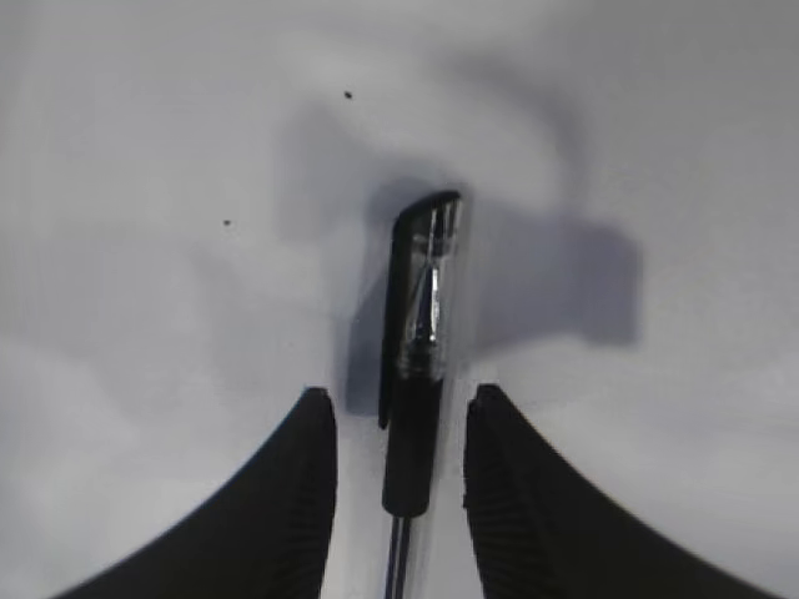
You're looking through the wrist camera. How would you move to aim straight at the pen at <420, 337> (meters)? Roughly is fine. 0.00 m right; 0.01 m up
